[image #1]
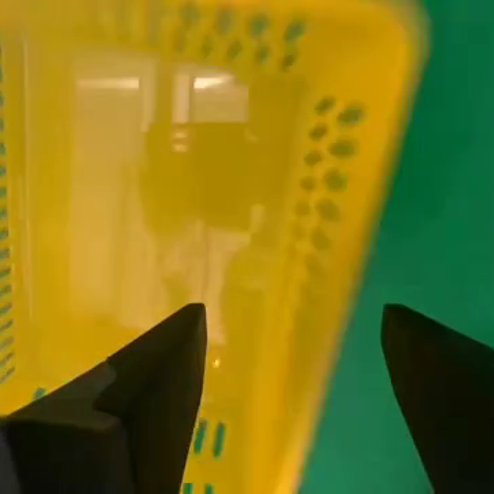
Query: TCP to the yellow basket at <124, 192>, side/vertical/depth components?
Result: Left: 5.3 cm / up: 2.3 cm / forward: 5.1 cm
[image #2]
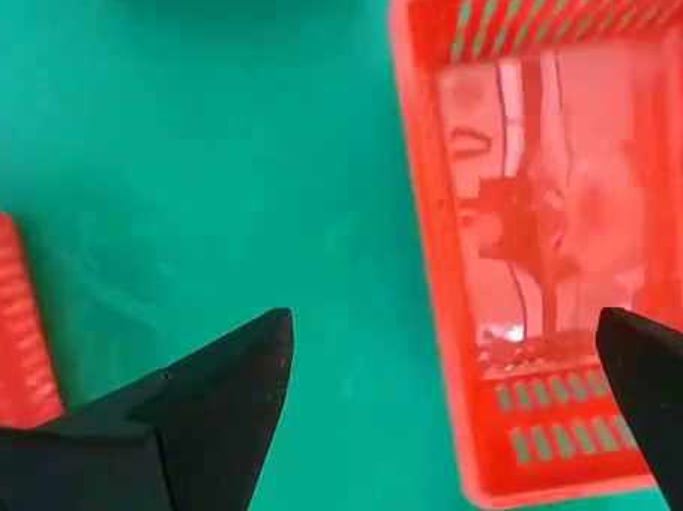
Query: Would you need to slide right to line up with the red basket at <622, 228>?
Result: Yes
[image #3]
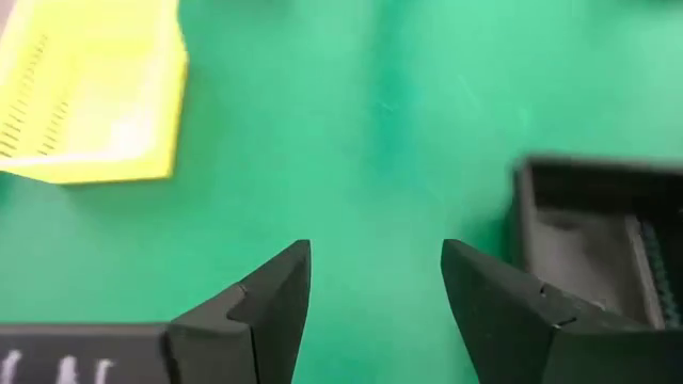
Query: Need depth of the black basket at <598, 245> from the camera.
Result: About 24.3 cm
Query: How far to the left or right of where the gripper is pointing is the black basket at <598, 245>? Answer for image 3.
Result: Right: 17.0 cm
